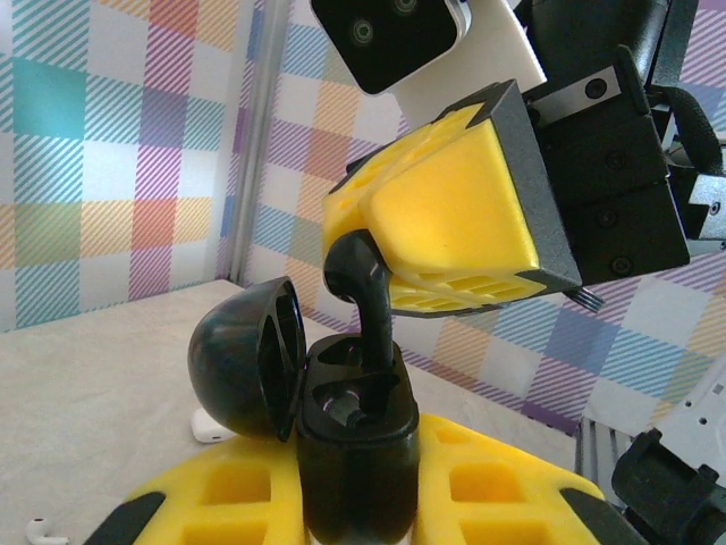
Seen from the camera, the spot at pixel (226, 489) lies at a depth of 0.067m.
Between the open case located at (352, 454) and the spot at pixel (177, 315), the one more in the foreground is the open case located at (352, 454).
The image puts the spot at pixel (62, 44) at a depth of 0.557m.
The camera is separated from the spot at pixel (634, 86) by 0.129m.
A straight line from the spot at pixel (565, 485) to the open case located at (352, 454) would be 0.030m long.
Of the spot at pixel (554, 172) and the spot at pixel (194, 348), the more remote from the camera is the spot at pixel (554, 172).
